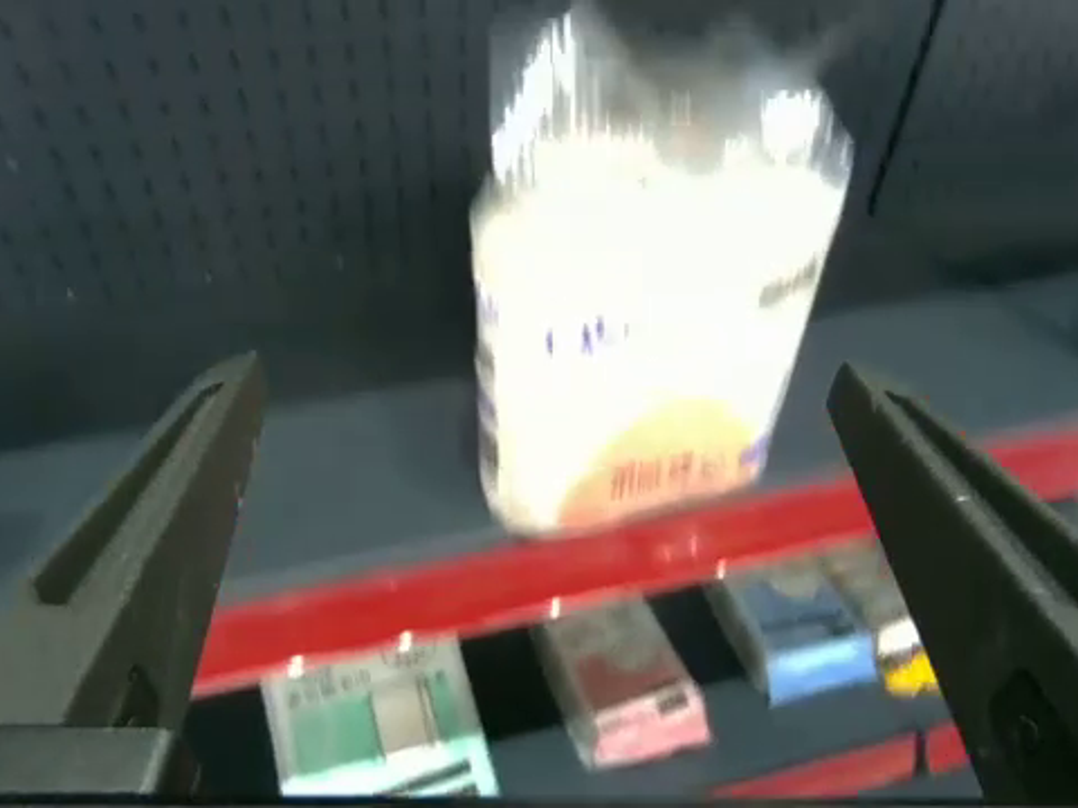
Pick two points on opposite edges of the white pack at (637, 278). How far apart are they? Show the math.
Real size ≈ 14.0 cm
Edge pixels: (474, 257), (812, 302)
Size in the image = √((812 − 474)² + (302 − 257)²) = 341 px
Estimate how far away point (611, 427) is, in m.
0.309
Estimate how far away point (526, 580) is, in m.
0.360
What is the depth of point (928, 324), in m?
0.477
